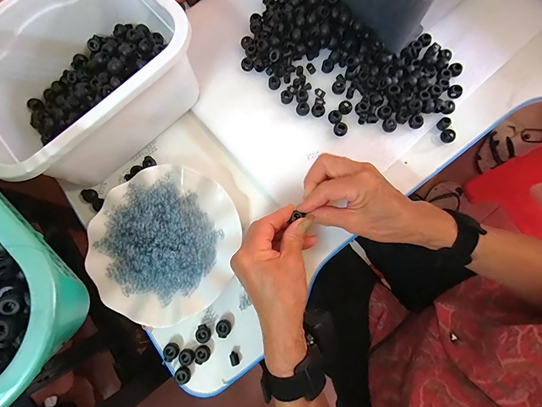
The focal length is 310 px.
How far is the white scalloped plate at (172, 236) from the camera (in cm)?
37.2
